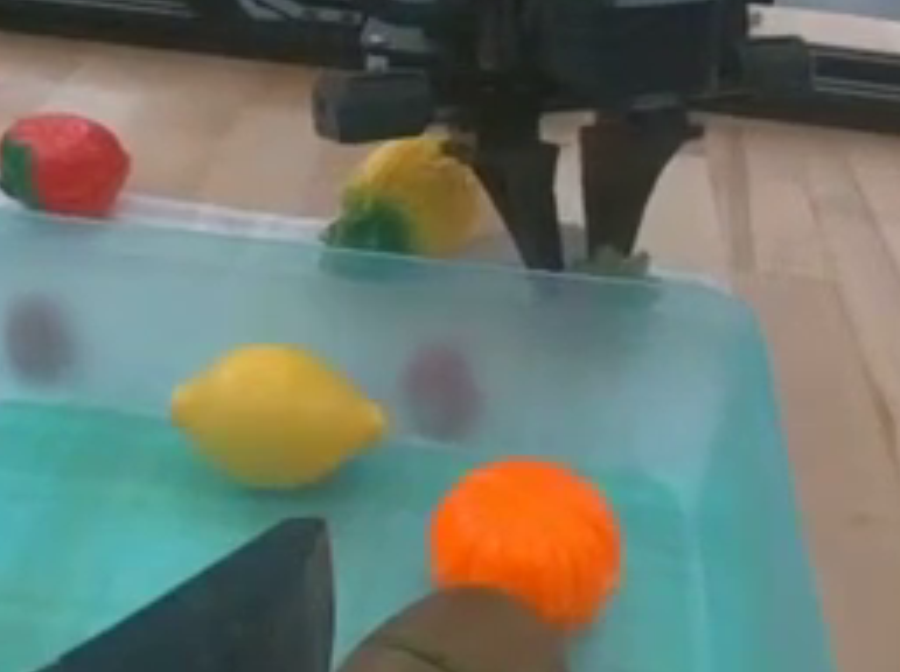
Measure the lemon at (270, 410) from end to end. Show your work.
Actual size ≈ 4.8 cm
Endpoints: (219, 359), (335, 475)
Size in the image = √((335 - 219)² + (475 - 359)²) = 164 px
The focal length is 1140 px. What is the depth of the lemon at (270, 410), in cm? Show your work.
Depth = focal length · actual size / size in the image = 1140 · 4.8 / 164 = 33.4 cm
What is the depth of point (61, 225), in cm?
34.1
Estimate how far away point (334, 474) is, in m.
0.36
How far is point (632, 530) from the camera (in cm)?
35.5
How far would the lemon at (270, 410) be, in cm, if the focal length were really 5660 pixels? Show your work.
Depth = focal length · actual size / size in the image = 5660 · 4.8 / 164 = 165.7 cm
